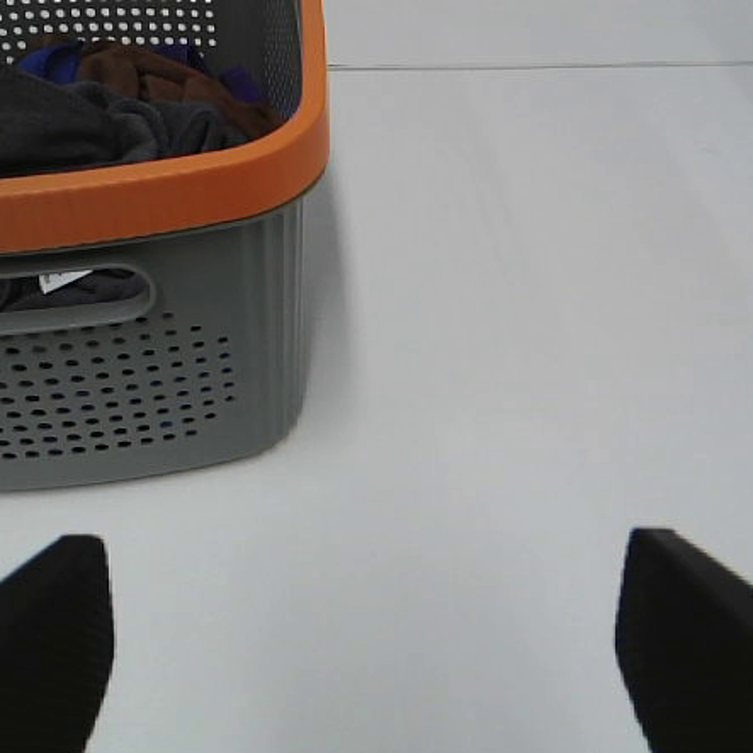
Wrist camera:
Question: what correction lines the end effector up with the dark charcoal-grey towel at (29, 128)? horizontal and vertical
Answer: 15.6 cm to the left, 3.7 cm up.

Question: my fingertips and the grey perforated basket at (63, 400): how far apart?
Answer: 27.6 cm.

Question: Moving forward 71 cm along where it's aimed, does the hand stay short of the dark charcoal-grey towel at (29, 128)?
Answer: No.

